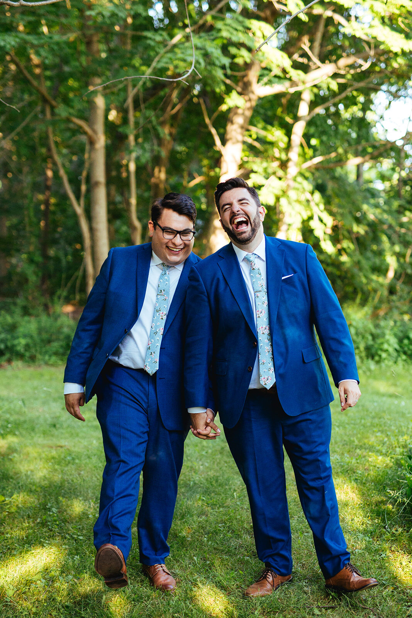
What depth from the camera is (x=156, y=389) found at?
2.88 meters

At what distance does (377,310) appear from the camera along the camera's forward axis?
37.5 ft

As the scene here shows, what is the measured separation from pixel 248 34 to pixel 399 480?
20.1 ft

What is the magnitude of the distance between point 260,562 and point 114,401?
140 cm

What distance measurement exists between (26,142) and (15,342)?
17.5 ft

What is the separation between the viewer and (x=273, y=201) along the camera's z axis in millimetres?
8508

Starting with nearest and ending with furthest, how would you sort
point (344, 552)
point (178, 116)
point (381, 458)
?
point (344, 552), point (381, 458), point (178, 116)

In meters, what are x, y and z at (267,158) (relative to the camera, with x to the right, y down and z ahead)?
(1.16, -2.84, 9.47)

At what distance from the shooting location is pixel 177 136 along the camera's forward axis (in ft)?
43.3

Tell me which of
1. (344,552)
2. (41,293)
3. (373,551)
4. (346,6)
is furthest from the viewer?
(41,293)

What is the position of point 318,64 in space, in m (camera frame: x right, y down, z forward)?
(1.82, -3.96, 8.17)

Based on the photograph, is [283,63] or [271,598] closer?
[271,598]

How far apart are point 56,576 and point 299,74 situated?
7.46 metres

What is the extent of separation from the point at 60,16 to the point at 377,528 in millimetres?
8293

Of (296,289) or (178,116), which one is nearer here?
(296,289)

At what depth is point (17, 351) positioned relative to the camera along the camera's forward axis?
34.8 feet

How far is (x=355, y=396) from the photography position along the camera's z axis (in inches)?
102

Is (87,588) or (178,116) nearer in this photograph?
(87,588)

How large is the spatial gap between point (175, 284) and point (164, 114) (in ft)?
26.8

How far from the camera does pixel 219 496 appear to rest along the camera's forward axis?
161 inches

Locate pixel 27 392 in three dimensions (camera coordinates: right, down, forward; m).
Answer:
(-2.78, 1.31, 7.86)

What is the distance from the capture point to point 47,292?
51.7ft

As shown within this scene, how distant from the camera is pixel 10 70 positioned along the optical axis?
10031mm
